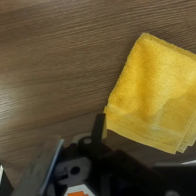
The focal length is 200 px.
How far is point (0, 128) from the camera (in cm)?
37.0
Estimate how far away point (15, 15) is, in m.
0.307
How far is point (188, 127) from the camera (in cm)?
36.3
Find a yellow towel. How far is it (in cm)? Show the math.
Position in the image: (168, 89)
Edge pixels: (145, 145), (188, 51)
Span in the image = √((188 - 145)² + (145 - 51)²) = 103 px
True span ≈ 18.2 cm
Distance from the camera = focal length · true span / span in the image = 200 · 18.2 / 103 = 35.3 cm
